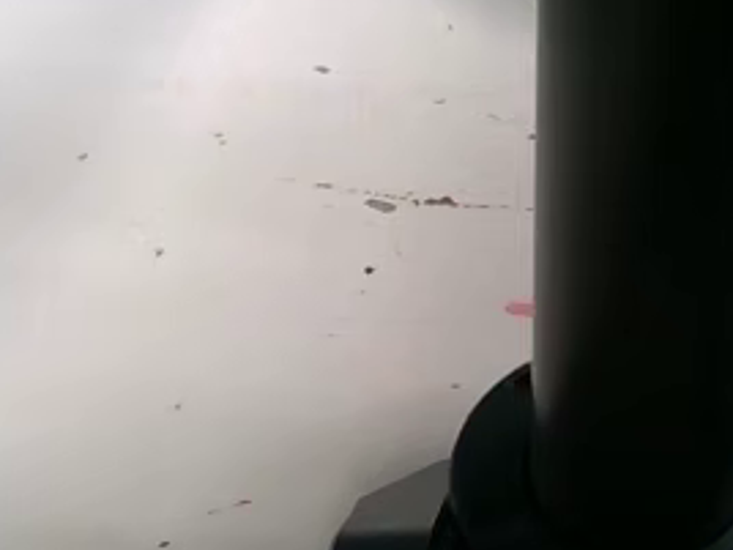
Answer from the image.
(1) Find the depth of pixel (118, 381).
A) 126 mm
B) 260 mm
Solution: A
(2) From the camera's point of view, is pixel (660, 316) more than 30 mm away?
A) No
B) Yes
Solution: B
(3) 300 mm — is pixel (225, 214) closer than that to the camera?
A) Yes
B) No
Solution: A
